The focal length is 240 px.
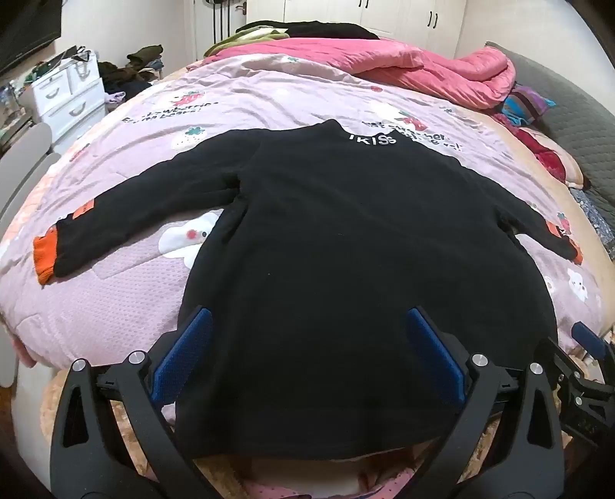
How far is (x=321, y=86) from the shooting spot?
54.7 cm

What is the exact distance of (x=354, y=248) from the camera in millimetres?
220

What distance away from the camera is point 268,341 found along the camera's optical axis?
158 mm

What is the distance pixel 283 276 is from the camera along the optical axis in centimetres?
19.1

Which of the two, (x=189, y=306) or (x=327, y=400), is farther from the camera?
(x=189, y=306)

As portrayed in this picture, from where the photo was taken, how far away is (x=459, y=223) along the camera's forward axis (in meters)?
0.264

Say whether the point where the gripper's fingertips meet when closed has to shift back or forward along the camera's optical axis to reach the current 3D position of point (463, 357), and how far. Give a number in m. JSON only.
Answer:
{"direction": "back", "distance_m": 0.063}

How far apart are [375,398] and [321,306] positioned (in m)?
0.083

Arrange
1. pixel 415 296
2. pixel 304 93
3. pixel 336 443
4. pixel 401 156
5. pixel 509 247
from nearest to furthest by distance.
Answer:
pixel 336 443 < pixel 415 296 < pixel 509 247 < pixel 401 156 < pixel 304 93

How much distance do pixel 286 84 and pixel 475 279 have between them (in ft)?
2.044

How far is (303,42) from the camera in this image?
71.0cm

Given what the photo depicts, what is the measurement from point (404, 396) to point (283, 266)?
0.473ft

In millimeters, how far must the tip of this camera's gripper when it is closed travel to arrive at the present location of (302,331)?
45

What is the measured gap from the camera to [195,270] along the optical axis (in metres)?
0.177

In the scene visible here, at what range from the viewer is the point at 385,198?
0.895 feet

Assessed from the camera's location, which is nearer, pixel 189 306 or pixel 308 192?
pixel 189 306

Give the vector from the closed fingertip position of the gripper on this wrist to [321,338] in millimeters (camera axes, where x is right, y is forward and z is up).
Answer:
(11, 33, -34)

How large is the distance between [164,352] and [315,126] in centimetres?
39.1

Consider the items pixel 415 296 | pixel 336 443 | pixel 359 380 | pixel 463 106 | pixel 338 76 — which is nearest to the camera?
pixel 336 443

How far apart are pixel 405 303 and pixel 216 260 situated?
16.5 cm

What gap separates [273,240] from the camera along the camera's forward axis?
21.2 centimetres

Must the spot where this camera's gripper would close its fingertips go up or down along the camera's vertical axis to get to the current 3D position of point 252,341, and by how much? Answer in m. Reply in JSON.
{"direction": "down", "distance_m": 0.035}

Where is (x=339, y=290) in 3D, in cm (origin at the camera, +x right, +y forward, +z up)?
(2.7, 18.9, -3.8)

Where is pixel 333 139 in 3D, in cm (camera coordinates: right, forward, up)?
(4.4, 35.9, 17.1)

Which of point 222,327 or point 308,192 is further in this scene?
point 308,192

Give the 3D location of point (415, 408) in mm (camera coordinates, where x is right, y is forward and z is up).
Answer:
(82, 132, -124)

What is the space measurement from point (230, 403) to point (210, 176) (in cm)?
23.0
